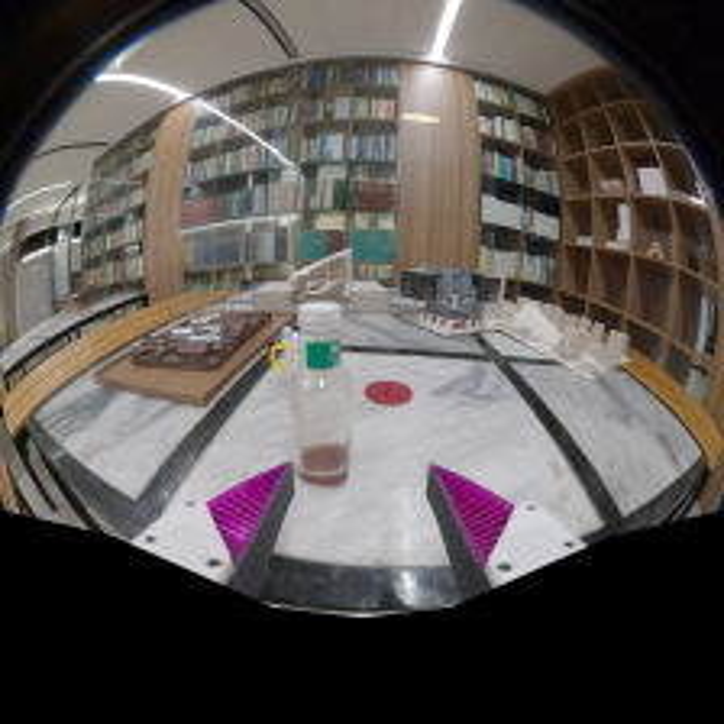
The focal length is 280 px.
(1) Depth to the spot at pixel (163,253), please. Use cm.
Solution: 243.1 centimeters.
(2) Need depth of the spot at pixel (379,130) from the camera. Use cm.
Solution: 205.9 centimeters.
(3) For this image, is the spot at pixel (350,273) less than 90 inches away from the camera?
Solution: Yep.
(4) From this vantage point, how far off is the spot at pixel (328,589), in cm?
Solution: 18.6 centimeters.
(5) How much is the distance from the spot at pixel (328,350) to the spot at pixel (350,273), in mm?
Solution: 901 millimeters.
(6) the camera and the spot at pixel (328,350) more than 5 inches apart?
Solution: Yep.
